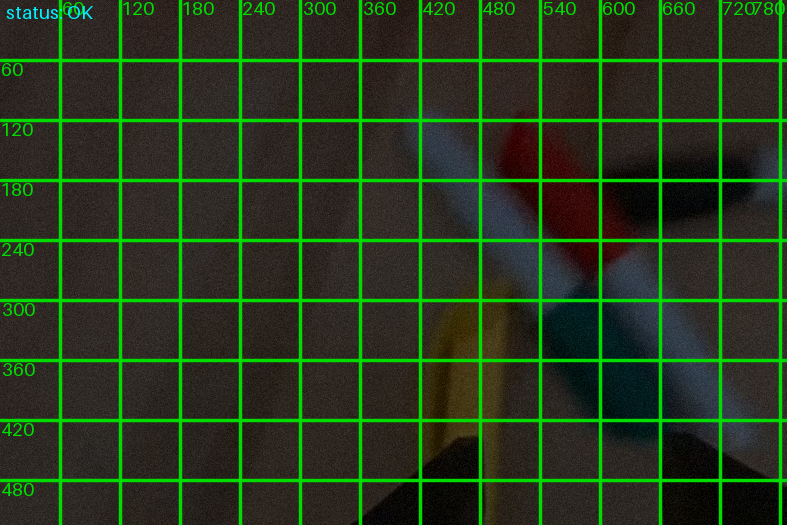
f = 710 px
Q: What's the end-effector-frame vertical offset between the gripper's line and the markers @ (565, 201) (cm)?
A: up 3.0
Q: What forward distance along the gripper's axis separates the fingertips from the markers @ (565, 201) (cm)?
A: 5.9
